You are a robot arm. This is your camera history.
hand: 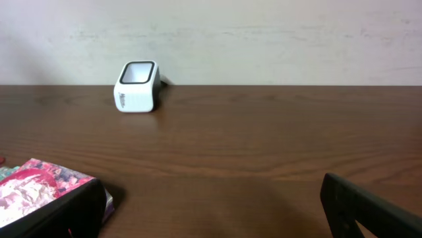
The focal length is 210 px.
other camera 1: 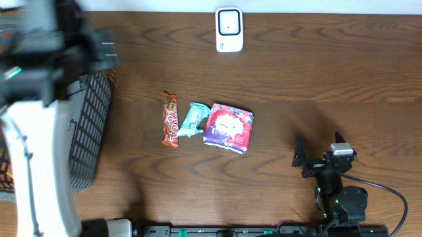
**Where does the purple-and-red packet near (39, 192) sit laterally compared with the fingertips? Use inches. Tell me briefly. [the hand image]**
Around 7 in to the left.

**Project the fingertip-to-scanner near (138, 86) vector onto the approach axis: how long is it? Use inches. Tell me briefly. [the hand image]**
Around 15 in forward.

